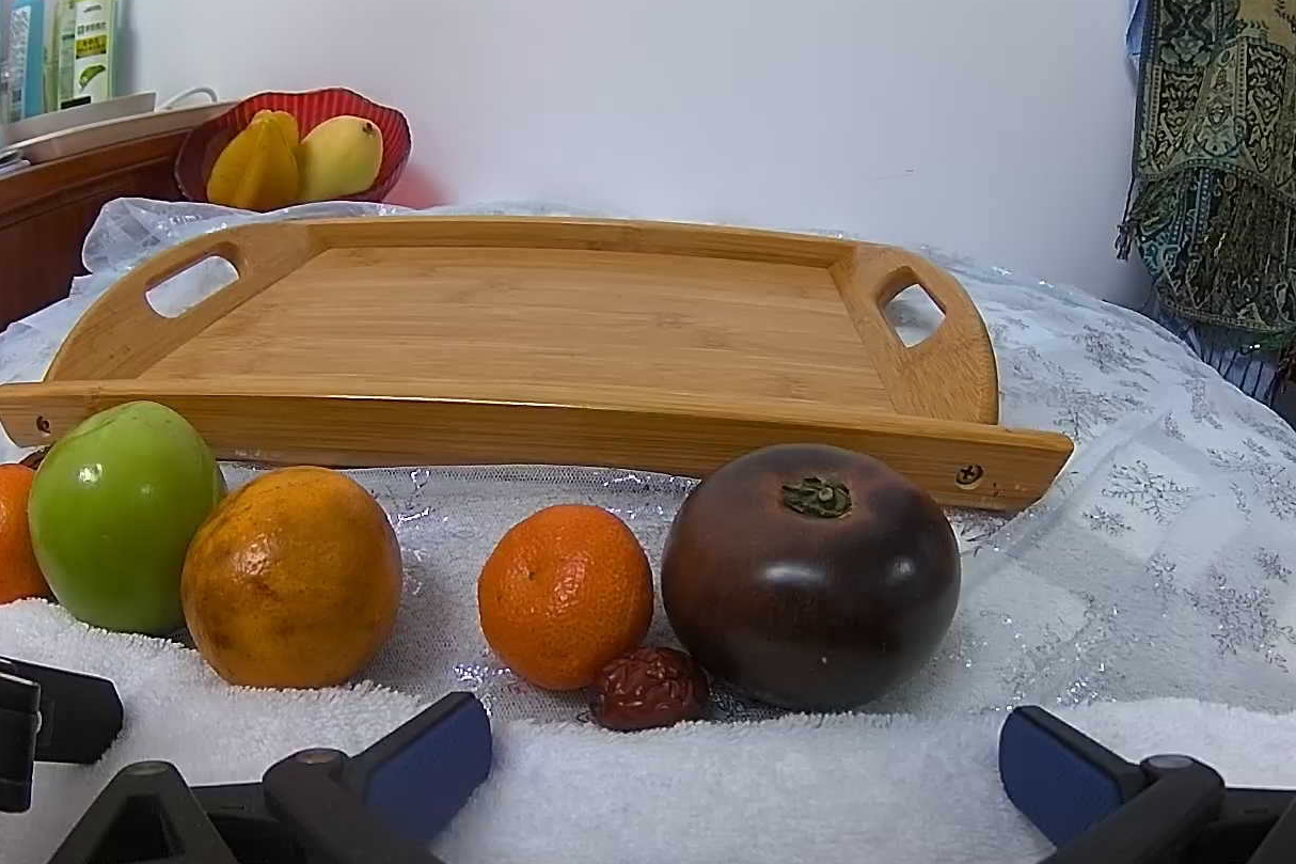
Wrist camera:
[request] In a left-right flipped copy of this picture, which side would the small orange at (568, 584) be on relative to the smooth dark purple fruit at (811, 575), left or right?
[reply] right
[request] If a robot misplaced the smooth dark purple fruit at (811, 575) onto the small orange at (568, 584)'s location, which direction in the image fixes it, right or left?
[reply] right
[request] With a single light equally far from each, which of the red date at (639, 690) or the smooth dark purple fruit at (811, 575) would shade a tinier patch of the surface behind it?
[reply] the red date
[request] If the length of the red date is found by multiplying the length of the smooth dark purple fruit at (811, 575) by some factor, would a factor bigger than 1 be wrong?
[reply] yes
